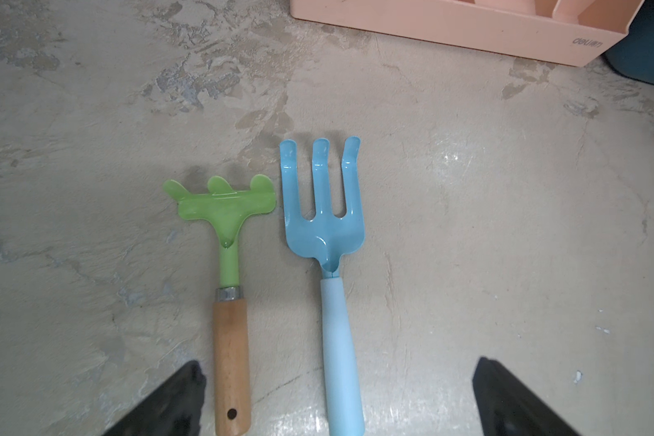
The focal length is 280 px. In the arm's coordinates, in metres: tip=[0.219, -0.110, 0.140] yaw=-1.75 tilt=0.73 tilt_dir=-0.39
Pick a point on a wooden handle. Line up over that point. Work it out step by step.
Wooden handle: at (230, 329)
Where the gripper would land: (314, 329)
Offset right in the picture ≈ -0.058 m
Offset up in the picture ≈ 0.004 m
Picture right, in the arm's axes = (cos(yaw), sin(yaw)) = (cos(-1.75), sin(-1.75)) = (-0.178, -0.984)
Picture up, in the arm's axes = (-sin(yaw), cos(yaw)) = (0.984, -0.178)
Move = offset right × picture right + offset up × picture up = -0.058 × (-0.178, -0.984) + 0.004 × (0.984, -0.178) = (0.014, 0.056) m
Target = tip + move = (0.219, -0.110) + (0.014, 0.056) = (0.233, -0.054) m
Length of the move = √(0.014² + 0.056²) = 0.058 m
Lined up before the move (within 0.02 m)? 0.058 ≥ 0.02, so no
